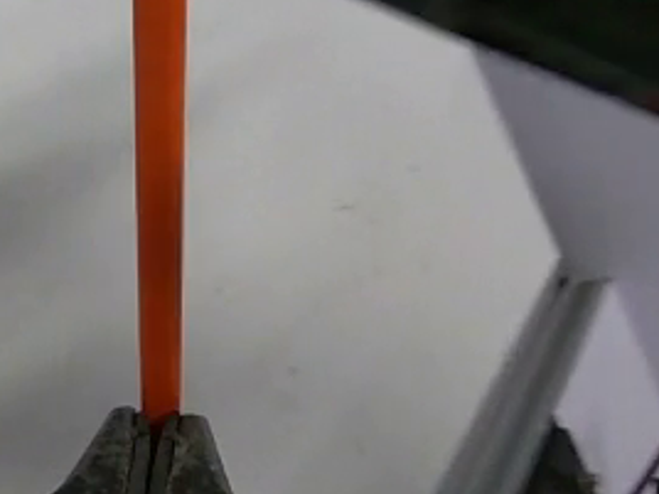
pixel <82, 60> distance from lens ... 13.8 inches
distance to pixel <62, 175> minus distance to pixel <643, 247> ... -16.6 inches
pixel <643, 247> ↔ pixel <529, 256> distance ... 5.2 inches
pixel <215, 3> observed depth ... 16.9 inches
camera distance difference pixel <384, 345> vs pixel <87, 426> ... 6.7 inches
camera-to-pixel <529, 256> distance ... 26.0 inches
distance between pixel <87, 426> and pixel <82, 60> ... 5.3 inches
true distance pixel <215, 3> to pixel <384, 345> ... 7.0 inches
